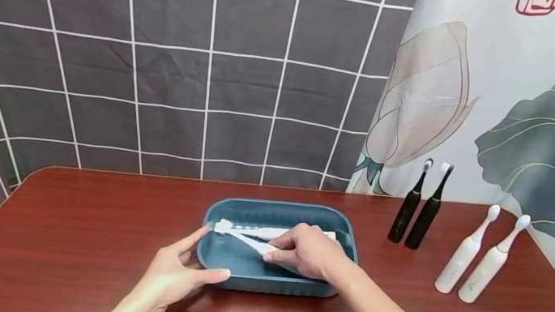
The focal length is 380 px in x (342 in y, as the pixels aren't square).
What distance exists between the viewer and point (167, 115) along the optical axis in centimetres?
69.3

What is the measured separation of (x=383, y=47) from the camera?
603 mm

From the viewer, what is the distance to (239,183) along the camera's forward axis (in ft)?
2.631

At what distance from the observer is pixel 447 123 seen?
694 mm

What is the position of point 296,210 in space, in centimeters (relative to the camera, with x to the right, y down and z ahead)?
(3.3, 10.4, 66.7)

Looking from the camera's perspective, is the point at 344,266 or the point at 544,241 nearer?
the point at 344,266

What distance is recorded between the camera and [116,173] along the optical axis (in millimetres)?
768

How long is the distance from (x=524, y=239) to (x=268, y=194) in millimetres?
501

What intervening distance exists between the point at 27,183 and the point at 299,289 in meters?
0.541

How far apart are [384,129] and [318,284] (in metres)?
0.339

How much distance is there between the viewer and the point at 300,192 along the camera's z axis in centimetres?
81.5

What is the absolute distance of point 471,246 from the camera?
574mm

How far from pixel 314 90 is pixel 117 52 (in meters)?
0.337

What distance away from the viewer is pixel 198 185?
0.786 metres

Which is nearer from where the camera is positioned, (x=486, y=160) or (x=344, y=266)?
(x=344, y=266)

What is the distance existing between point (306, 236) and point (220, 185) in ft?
0.962

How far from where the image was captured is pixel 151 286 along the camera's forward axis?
460 millimetres

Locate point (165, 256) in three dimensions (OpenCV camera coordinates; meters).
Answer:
(-0.153, 0.150, 0.529)

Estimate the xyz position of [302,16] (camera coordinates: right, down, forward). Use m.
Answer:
(0.039, -0.243, 0.580)

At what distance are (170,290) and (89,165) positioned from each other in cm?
41.7
